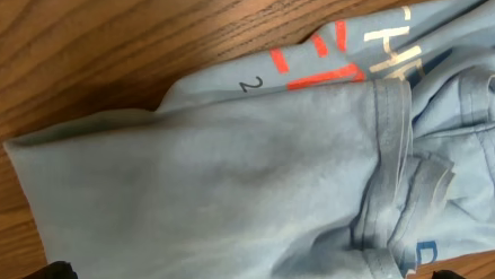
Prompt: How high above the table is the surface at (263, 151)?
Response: around 1.7 centimetres

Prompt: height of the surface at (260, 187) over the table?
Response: around 2.3 centimetres

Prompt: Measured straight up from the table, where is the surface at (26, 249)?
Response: around 0.0 centimetres

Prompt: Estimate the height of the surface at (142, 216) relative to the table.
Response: around 2.5 centimetres

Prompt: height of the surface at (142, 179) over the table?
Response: around 2.4 centimetres

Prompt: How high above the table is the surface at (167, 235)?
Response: around 2.5 centimetres

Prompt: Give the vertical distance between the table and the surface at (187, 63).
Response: around 0.0 centimetres

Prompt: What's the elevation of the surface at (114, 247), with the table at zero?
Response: around 2.4 centimetres

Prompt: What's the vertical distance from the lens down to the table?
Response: around 24.0 centimetres

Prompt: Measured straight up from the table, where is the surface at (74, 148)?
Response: around 2.2 centimetres

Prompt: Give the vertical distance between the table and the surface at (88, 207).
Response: around 2.2 centimetres

